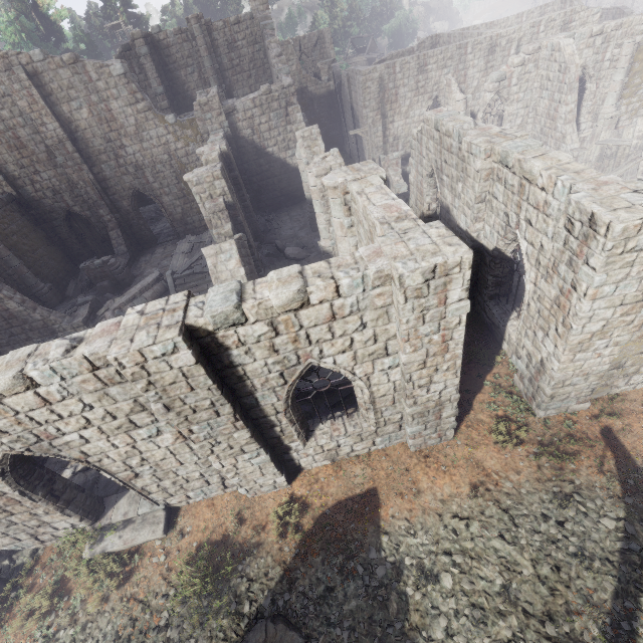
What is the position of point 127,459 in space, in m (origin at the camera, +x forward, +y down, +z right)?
(7.79, 3.35, -4.71)

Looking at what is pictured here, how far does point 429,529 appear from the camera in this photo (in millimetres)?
7871

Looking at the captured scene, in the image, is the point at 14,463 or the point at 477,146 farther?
the point at 477,146

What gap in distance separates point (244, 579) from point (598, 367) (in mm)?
10148

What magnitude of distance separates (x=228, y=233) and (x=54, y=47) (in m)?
55.0

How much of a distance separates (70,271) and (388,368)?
26.4 m

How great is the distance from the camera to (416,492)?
8.47 m

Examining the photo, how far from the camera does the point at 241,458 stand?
8008 mm

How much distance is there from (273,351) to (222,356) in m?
0.98

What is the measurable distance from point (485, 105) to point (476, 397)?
20.6m

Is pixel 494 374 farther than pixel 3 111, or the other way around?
pixel 3 111

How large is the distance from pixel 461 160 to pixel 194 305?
31.5 ft

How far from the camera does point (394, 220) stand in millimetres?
6598

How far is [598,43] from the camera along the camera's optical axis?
19.5 m

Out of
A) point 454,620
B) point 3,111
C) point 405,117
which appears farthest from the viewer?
point 405,117

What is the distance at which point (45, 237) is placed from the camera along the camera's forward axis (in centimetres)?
2233

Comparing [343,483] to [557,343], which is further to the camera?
[343,483]

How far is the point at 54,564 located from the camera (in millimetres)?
9359

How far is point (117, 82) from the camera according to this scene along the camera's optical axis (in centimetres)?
1842

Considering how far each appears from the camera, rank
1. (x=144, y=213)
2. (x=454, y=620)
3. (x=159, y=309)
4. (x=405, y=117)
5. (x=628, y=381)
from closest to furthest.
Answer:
(x=159, y=309) → (x=454, y=620) → (x=628, y=381) → (x=405, y=117) → (x=144, y=213)

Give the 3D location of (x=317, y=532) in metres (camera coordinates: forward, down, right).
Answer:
(8.39, 5.52, -0.09)

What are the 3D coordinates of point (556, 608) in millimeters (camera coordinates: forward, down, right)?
(6387, 5698, 4660)

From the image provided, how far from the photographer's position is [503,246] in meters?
9.80
